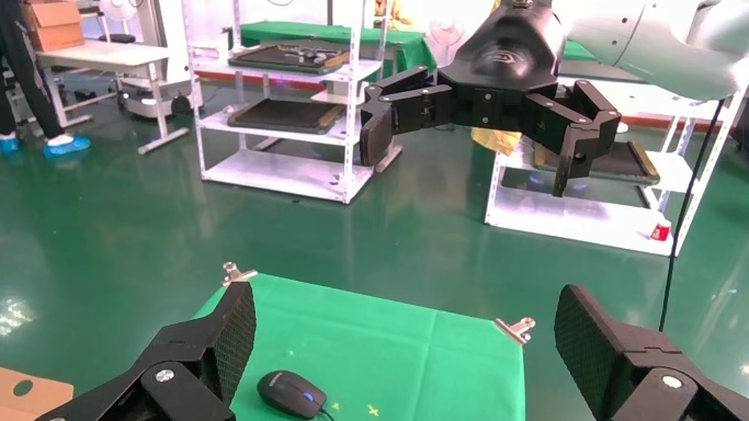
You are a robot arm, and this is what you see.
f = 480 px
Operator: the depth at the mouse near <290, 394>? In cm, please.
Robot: 66.1cm
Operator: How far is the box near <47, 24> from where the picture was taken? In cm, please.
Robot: 263.5cm
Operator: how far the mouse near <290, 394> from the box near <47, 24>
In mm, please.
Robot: 3040mm
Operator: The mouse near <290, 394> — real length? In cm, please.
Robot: 9.4cm
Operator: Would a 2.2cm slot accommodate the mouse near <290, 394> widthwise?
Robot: nope
